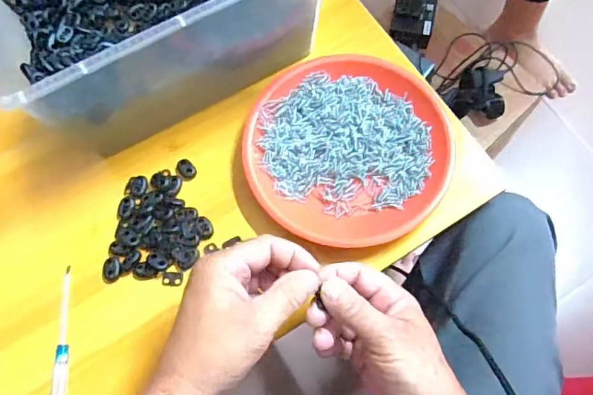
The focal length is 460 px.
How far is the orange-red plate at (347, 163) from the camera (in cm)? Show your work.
Opposite edges: (241, 152), (453, 152)
Real size ≈ 20.5 cm
Size in the image = 453 − 241 = 212 px
Distance from the camera = focal length × real size ÷ size in the image = 460 × 20.5 ÷ 212 = 44.5 cm
